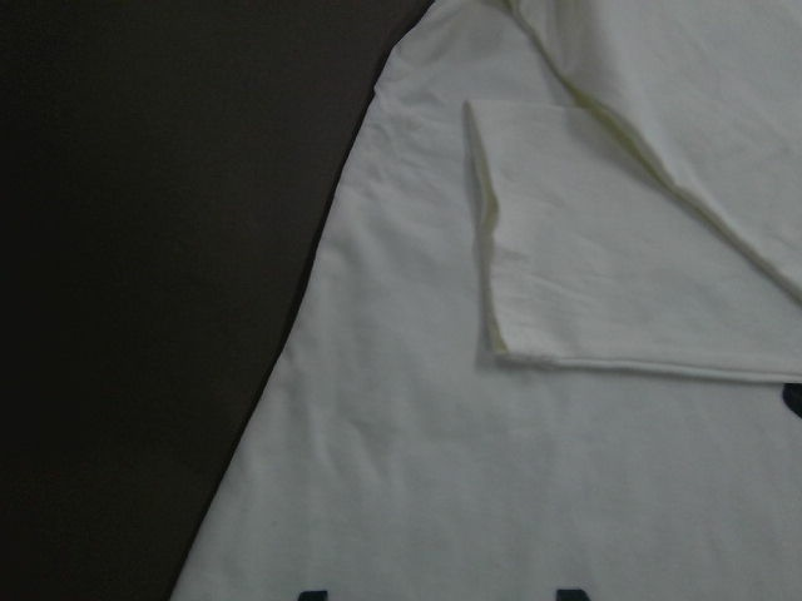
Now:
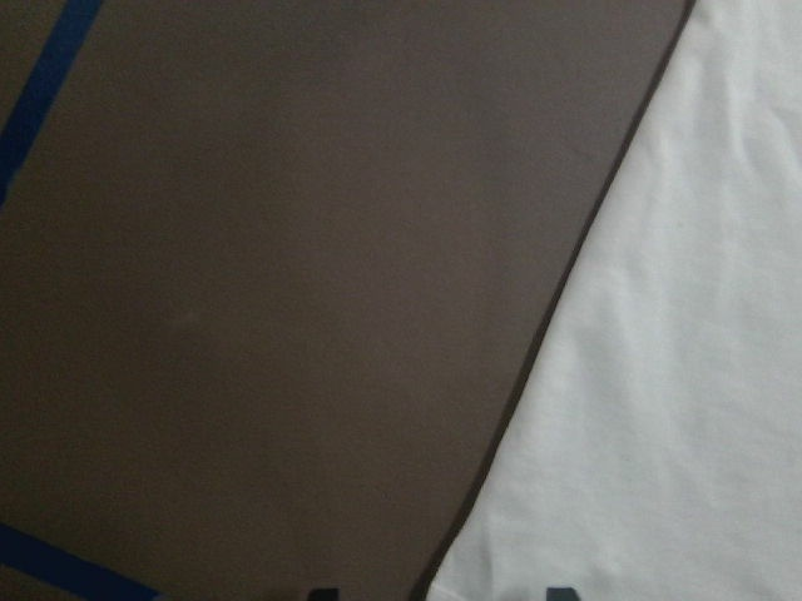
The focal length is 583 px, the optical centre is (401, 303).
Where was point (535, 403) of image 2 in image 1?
out of view
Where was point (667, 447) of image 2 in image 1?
out of view
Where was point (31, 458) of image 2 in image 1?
out of view
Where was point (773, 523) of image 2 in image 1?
out of view
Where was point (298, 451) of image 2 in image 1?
out of view
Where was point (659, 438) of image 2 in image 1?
out of view
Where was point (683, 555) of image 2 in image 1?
out of view
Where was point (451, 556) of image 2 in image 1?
out of view
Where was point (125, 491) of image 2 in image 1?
out of view
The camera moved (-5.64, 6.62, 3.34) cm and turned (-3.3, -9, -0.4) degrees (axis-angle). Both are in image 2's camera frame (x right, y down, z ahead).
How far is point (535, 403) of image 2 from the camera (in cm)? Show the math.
Same point in image 1: out of view, so can't triangulate
Depth by eye ~ 16.6 cm
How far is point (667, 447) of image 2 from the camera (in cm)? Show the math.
Same point in image 1: out of view, so can't triangulate
Depth by eye ~ 16.7 cm
